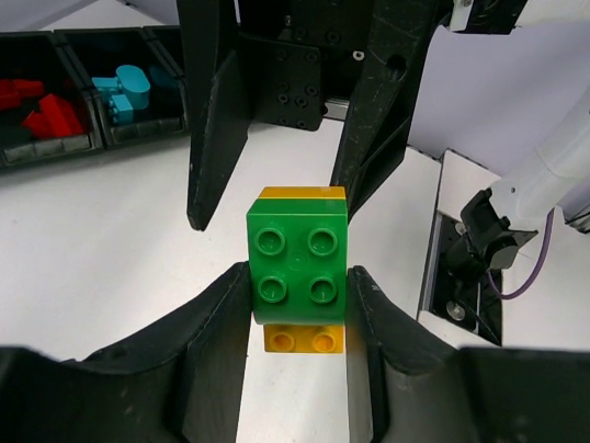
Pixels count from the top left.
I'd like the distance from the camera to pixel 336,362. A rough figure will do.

490 mm.

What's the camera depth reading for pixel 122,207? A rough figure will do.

530 mm.

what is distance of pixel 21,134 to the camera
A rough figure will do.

547 mm.

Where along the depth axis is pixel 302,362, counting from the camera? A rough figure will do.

477 mm.

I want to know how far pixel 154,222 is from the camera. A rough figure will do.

532 mm.

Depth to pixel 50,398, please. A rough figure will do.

41 mm.

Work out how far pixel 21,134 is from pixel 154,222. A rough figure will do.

204 mm.

